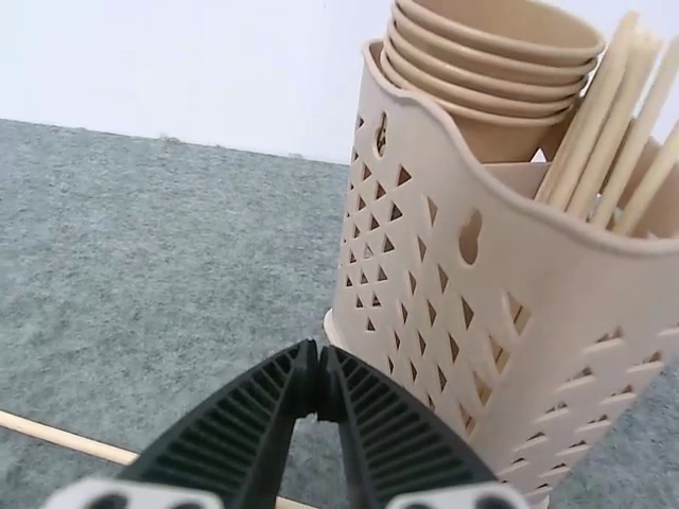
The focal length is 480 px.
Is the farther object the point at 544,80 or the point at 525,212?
the point at 544,80

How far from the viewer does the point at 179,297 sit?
29.0cm

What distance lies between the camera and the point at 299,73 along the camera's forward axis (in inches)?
16.54

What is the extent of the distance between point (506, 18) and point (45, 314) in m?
0.272

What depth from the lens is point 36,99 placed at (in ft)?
1.413

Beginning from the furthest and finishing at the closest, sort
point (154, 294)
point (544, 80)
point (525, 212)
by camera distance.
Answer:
1. point (154, 294)
2. point (544, 80)
3. point (525, 212)

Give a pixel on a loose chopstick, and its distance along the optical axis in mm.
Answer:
(64, 437), 211 mm

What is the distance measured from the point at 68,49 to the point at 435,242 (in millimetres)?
402

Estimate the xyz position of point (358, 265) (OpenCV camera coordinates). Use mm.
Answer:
(4, 5, 221)

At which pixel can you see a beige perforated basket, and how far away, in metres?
(446,276), 0.164 metres

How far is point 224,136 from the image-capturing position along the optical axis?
0.450 m

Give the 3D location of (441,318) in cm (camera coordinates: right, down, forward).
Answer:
(3.2, 2.2, 16.8)

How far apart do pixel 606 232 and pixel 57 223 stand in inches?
13.38

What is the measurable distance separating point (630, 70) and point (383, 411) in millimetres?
133

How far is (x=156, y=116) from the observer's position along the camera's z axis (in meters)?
0.438

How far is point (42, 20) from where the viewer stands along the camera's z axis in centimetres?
39.4

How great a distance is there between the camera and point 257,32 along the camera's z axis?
0.401 meters

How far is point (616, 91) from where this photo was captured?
15.6 cm

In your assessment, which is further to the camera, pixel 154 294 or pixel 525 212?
pixel 154 294
